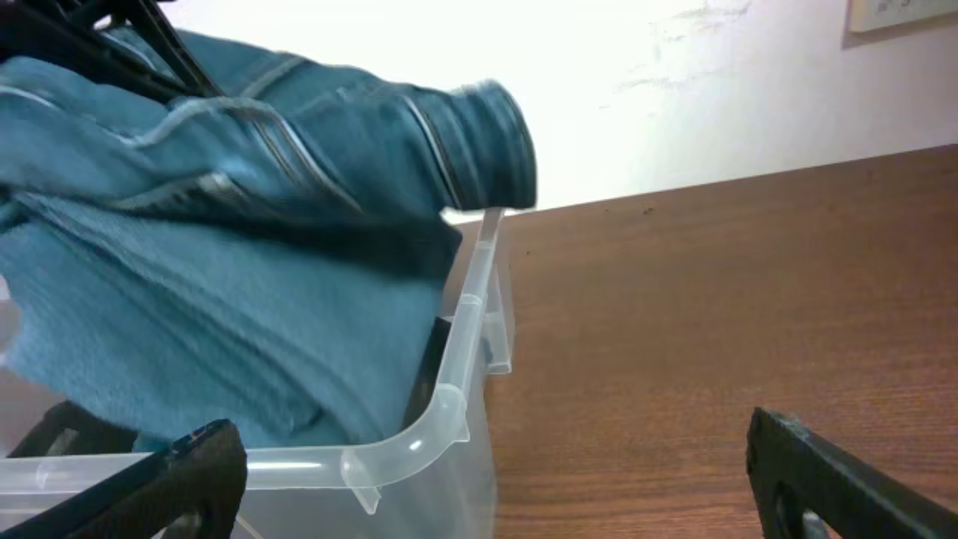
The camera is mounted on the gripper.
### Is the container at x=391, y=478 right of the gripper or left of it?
left

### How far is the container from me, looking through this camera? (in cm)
14.9 cm

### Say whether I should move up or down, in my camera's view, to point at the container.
down

